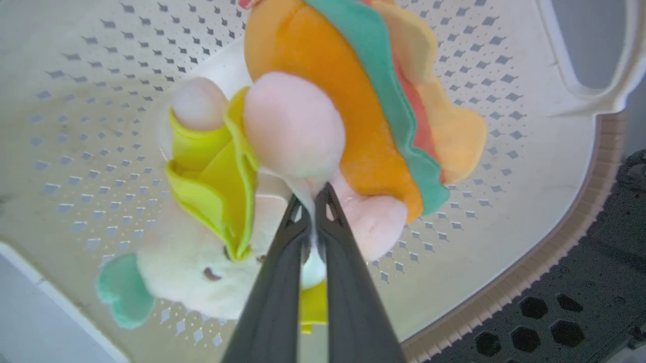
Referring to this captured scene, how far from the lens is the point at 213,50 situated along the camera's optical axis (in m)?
0.198

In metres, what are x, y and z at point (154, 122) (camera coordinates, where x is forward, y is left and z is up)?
(0.212, 0.143, 0.047)

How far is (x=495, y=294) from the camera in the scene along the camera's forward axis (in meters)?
0.133

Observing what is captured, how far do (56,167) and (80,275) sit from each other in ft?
0.205

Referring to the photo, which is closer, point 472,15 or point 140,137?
point 472,15

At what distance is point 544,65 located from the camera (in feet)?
0.417

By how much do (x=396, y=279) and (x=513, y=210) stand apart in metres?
0.089

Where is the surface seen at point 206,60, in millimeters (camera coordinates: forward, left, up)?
(203, 94, 98)

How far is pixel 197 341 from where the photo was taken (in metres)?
0.171

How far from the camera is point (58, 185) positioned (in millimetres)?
134

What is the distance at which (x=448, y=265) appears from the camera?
15.9 centimetres

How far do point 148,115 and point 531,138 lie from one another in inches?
11.23

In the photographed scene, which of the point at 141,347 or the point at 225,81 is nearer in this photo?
the point at 141,347

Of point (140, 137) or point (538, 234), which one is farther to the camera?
point (140, 137)

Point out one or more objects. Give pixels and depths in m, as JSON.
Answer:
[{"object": "basket", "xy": [504, 65], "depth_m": 0.146}]

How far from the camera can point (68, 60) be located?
12.1 cm

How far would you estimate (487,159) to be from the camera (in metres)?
0.180

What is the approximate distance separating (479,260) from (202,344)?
19.4 centimetres
